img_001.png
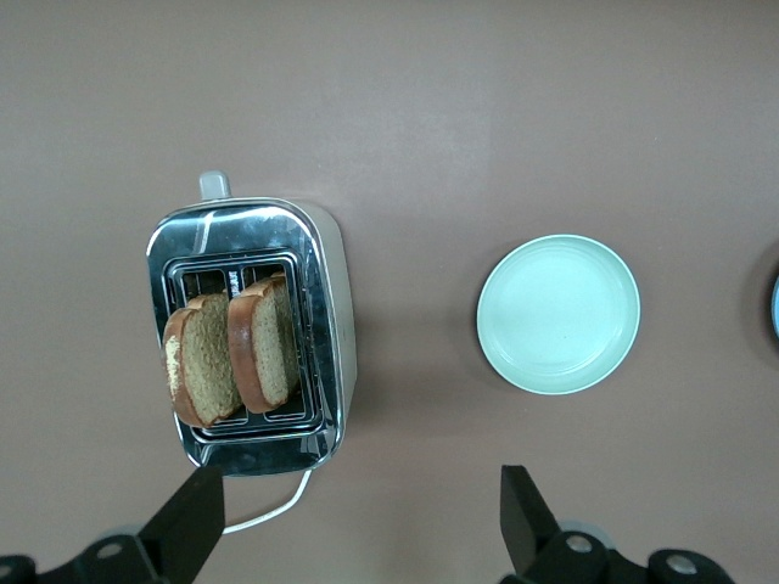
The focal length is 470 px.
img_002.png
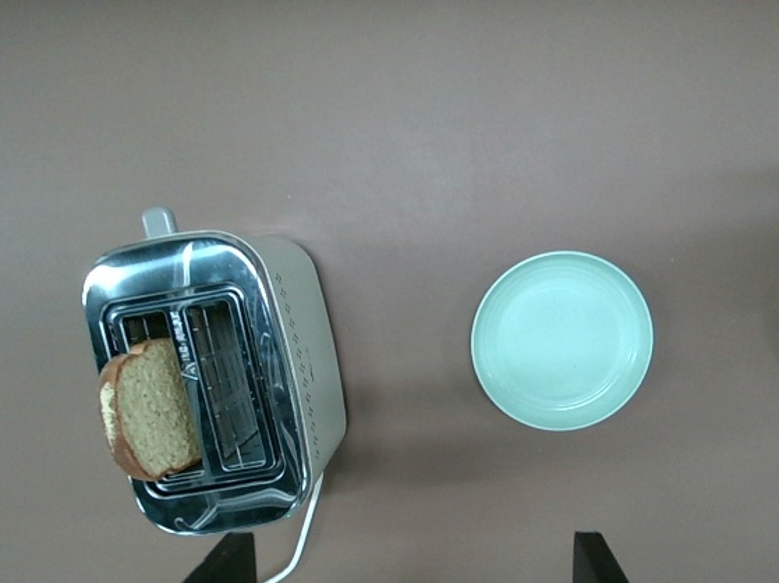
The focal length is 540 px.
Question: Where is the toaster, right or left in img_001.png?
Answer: left

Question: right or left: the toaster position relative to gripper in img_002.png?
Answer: left

